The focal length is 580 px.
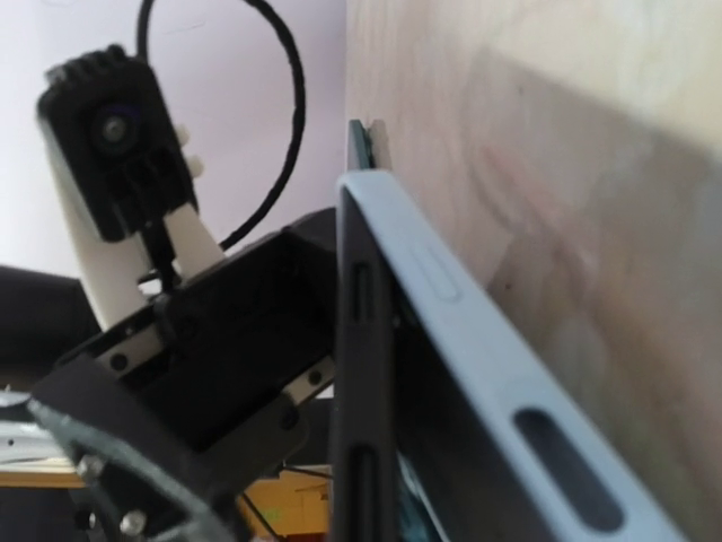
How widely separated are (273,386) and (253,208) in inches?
18.58

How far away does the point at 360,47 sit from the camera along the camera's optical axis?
0.412 metres

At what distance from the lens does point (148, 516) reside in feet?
0.490

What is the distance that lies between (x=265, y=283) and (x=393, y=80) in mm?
146

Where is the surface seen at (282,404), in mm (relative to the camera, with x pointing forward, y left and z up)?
(190, 25, -45)

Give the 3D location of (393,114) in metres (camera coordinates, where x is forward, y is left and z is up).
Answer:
(0.287, -0.019, 0.080)

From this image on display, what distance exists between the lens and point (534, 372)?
2.86 inches

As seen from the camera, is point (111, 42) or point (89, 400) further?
point (111, 42)

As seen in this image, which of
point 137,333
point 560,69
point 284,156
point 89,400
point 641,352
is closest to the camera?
point 641,352

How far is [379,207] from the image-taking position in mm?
113

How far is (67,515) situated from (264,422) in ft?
16.885

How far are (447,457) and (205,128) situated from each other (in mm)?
563

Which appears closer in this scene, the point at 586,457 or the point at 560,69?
the point at 586,457

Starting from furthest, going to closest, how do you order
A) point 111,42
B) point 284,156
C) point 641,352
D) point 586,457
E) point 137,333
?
point 284,156, point 111,42, point 137,333, point 641,352, point 586,457

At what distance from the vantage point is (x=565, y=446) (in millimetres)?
64

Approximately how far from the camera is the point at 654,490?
76mm

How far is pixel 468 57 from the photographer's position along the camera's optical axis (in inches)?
6.24

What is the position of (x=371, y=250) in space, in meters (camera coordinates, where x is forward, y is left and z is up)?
(0.103, -0.003, 0.004)

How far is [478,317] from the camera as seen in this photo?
0.270 ft

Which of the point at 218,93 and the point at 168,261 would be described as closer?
the point at 168,261

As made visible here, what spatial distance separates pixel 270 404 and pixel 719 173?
15.6 centimetres

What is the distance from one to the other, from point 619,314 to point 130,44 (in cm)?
57.6

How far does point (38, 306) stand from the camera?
0.733ft
